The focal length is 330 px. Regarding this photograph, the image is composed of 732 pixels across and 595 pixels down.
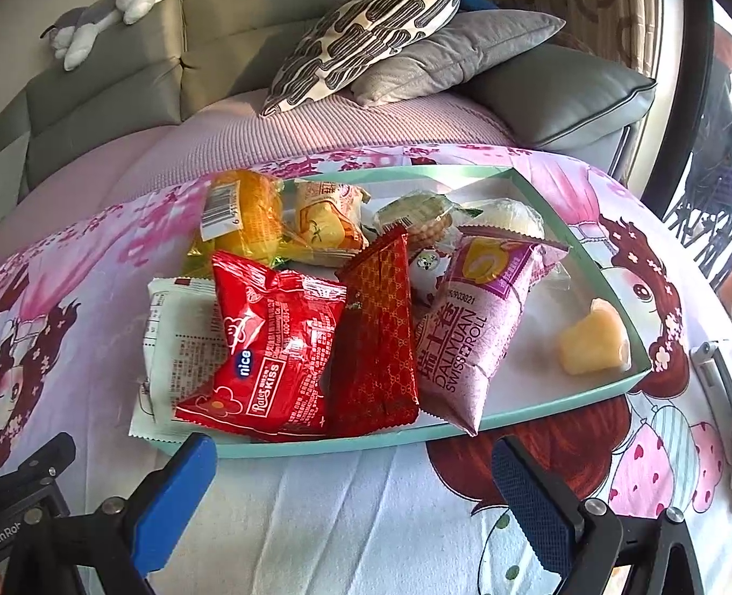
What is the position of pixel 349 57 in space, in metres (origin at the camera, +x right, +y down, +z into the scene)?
(-0.020, -0.382, 0.423)

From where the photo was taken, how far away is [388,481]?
14.2 centimetres

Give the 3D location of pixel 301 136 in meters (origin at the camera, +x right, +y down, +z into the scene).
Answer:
(-0.090, -0.238, 0.439)

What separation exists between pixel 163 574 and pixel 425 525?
0.142 meters

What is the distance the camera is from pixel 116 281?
0.259 m

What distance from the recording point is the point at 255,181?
200 mm

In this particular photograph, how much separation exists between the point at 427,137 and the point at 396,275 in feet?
1.163

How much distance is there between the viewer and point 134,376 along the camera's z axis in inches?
7.39

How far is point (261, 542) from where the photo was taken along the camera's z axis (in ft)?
0.394

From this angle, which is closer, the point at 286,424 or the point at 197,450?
the point at 197,450

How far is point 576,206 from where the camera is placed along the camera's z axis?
298mm

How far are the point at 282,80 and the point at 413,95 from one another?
223 millimetres

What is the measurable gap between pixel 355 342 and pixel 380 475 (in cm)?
6.9

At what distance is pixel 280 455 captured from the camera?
152 mm

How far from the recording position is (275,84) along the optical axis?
0.484 metres

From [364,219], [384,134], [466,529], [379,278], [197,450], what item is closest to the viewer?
[197,450]

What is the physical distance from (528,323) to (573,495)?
0.493 feet

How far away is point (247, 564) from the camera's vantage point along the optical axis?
11.1 centimetres

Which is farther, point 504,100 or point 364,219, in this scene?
point 504,100

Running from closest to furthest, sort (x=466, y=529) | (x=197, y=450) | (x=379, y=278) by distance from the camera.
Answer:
(x=197, y=450), (x=466, y=529), (x=379, y=278)

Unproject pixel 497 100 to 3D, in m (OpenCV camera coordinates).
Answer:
(0.228, -0.349, 0.470)

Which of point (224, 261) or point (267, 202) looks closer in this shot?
point (224, 261)

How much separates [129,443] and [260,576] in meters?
0.119
